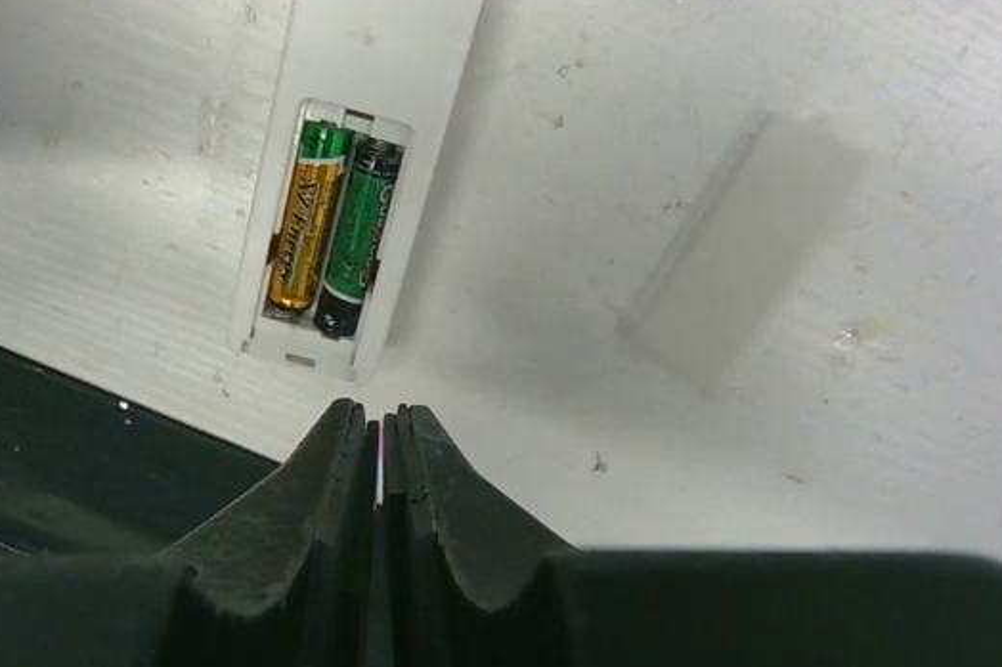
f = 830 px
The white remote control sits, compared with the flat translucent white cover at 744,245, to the left in the photo.
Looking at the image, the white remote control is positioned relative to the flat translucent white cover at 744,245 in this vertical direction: up.
